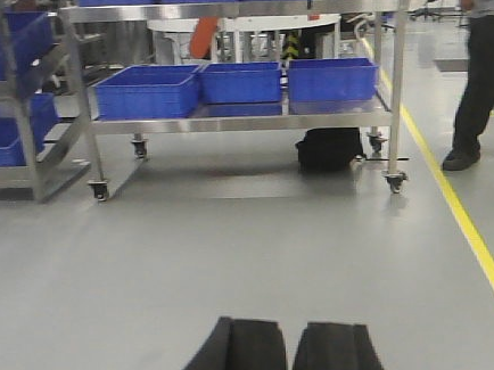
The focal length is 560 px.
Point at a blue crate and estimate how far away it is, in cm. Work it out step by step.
Position in the image: (323, 79)
Opposite edges: (288, 80), (377, 78)
Span in the image = √((377 − 288)² + (80 − 78)²) = 89 px
Physical span ≈ 43.8 cm
Distance from the camera = focal length × physical span / span in the image = 560 × 43.8 / 89 = 275.6 cm
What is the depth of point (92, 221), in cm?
245.4
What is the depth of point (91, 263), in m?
2.093
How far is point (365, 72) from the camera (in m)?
2.755
